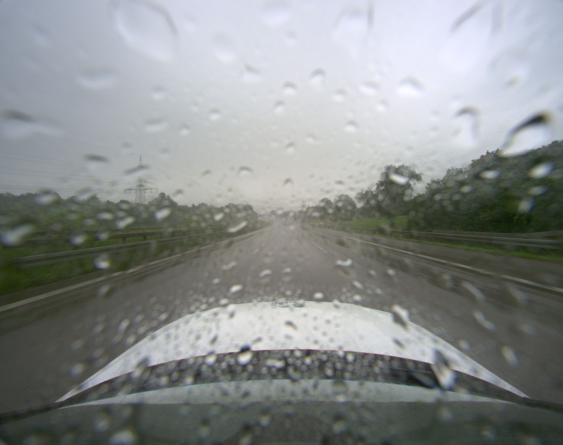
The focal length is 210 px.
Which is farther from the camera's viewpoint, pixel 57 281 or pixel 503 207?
pixel 503 207

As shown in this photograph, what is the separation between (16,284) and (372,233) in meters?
25.5

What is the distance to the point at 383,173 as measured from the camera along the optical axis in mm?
54779

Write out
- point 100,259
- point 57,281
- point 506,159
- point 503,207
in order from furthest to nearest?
point 506,159
point 503,207
point 100,259
point 57,281

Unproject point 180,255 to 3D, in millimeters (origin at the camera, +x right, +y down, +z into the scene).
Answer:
(-5184, 1680, 10442)

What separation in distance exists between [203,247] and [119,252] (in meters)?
5.51

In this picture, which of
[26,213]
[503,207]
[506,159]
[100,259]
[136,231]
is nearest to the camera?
[100,259]

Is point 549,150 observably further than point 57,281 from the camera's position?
Yes

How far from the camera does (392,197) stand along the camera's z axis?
2025 inches

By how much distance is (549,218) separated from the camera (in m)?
9.96

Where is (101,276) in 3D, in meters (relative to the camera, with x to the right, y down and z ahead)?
(-6.07, 1.78, 6.94)

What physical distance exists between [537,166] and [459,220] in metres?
41.4

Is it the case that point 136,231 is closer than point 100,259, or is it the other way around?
point 100,259

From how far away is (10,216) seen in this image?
2345 cm

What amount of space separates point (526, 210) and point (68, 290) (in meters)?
17.9

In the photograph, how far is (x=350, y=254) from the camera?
10.1m

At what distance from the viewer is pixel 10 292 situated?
473cm

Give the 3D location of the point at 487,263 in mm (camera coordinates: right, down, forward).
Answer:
(7111, 1473, 7429)

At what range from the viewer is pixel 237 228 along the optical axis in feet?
94.6

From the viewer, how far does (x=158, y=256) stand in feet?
32.5

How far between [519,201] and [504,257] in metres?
4.50

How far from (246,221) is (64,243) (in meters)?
38.0

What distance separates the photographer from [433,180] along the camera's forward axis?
18.6 meters
